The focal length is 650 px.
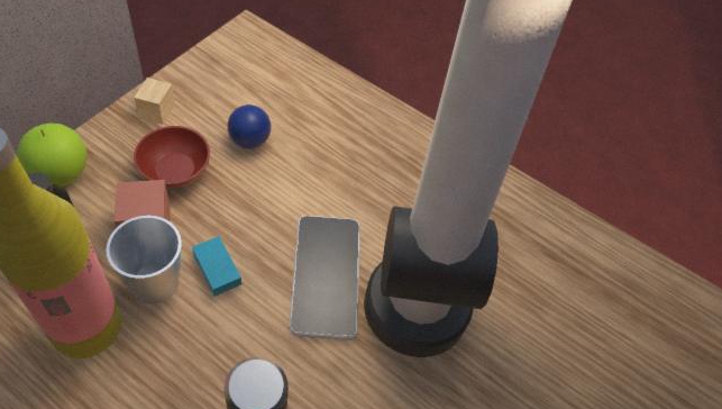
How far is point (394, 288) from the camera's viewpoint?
0.610 metres

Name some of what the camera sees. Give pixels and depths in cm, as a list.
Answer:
- phone [326,279]: 73.5 cm
- bowl [172,155]: 81.7 cm

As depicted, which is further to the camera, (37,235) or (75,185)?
(75,185)

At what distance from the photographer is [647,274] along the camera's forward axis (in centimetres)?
79.9

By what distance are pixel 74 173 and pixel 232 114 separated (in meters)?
0.205

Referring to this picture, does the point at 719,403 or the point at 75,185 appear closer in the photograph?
the point at 719,403

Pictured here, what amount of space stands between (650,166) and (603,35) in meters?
0.555

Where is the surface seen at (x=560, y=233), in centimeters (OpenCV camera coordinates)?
(24.7, 3.6, 82.1)

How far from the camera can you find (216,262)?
720 mm

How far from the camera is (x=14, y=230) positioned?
48.5 cm

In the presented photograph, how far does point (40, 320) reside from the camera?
0.586m

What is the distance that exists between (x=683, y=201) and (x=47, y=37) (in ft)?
5.300

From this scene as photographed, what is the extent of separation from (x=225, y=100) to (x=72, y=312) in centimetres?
40.1

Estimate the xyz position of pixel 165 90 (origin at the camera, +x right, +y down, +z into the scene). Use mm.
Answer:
(-257, -150, 833)

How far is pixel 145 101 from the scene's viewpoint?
0.821 meters

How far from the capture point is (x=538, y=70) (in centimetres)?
46.3

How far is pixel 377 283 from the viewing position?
70.9 cm
